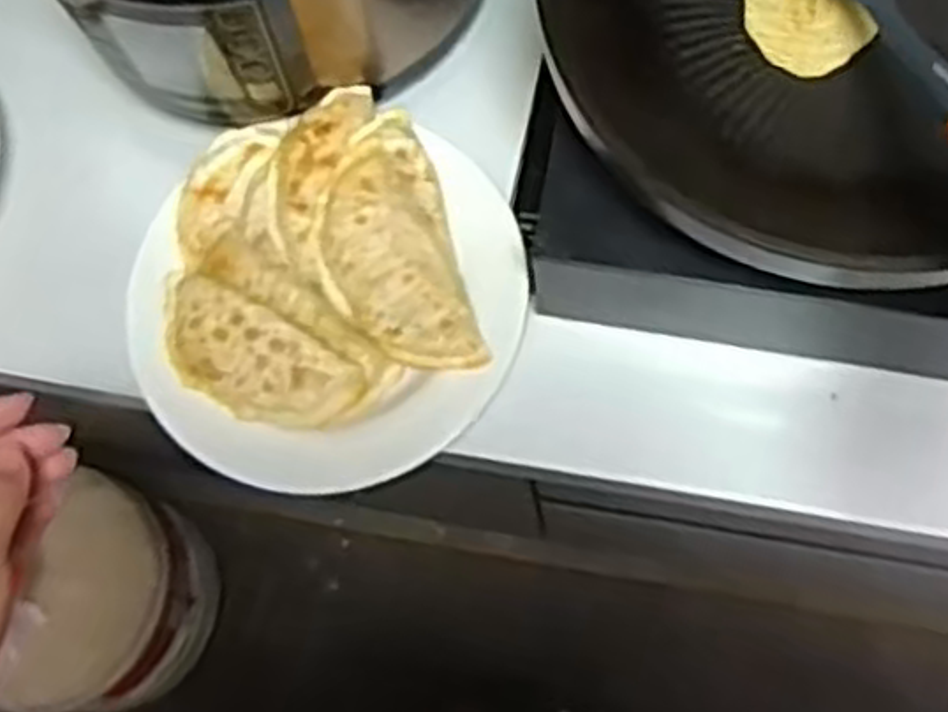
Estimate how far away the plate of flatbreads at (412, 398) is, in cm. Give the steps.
Opposite edges: (124, 311), (529, 311)
Real size ≈ 23.0 cm
Size in the image = 529 - 124 = 405 px
Focal length ≈ 1190 px
Depth = focal length · real size / size in the image = 1190 · 23.0 / 405 = 67.6 cm
